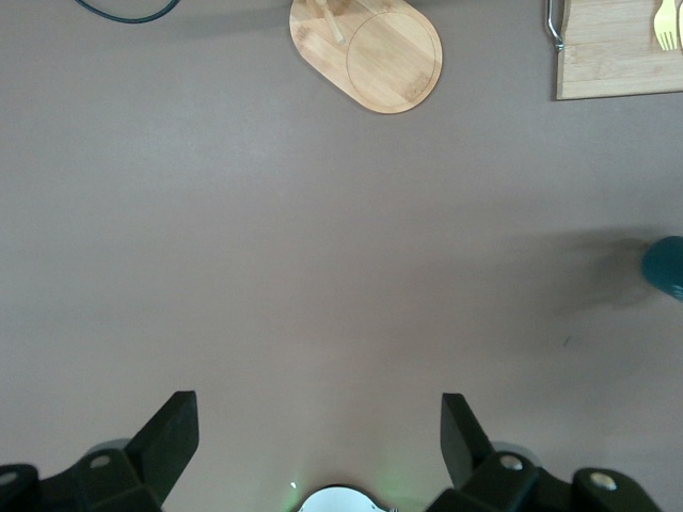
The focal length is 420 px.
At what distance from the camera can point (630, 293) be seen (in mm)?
624

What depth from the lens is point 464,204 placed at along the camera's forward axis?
605mm

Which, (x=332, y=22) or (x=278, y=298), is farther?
(x=278, y=298)

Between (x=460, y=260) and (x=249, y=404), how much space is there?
42.0cm

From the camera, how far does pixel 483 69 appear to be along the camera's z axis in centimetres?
56.3

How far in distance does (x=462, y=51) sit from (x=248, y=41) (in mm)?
295

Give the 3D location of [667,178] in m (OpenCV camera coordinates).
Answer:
(0.460, -0.117, 0.584)

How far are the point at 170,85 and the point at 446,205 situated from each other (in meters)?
0.433

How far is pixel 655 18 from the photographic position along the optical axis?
0.522 metres

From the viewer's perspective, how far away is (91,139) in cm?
60.7

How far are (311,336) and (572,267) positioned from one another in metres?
0.414

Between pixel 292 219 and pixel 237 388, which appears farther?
pixel 237 388

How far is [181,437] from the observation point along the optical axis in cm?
13.7

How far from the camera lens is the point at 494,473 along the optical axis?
10.3 centimetres

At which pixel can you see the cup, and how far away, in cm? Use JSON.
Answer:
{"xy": [667, 268], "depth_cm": 54.4}

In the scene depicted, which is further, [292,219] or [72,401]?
[72,401]

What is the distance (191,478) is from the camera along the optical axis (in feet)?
2.410

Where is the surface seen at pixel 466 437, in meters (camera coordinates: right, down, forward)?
(0.035, 0.051, 0.119)
